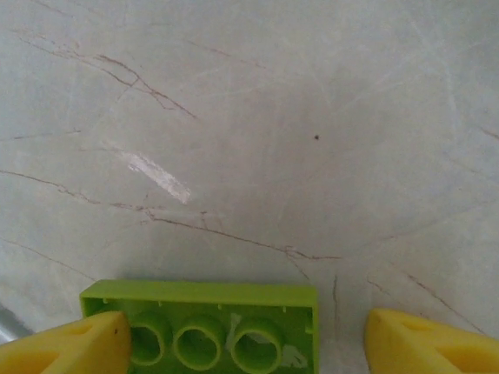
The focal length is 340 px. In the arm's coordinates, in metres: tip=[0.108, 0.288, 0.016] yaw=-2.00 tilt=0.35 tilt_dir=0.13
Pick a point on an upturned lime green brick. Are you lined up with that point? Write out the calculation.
Upturned lime green brick: pixel (227, 337)
Where the gripper would land: (245, 328)
Error right in the picture: about -0.005 m
Error up in the picture: about -0.002 m
Picture right, in the arm's axes = (cos(yaw), sin(yaw)) = (cos(-2.00), sin(-2.00)) = (-0.416, -0.909)
Picture up, in the arm's axes = (-sin(yaw), cos(yaw)) = (0.909, -0.416)
Move = error right * picture right + error up * picture up = -0.005 * (-0.416, -0.909) + (-0.002) * (0.909, -0.416) = (0.000, 0.005) m
Target = tip + move = (0.108, 0.288) + (0.000, 0.005) = (0.108, 0.293) m
Distance to move = sqrt(0.000^2 + 0.005^2) = 0.005 m
Lined up (within 0.02 m)? 0.005 < 0.02, so yes
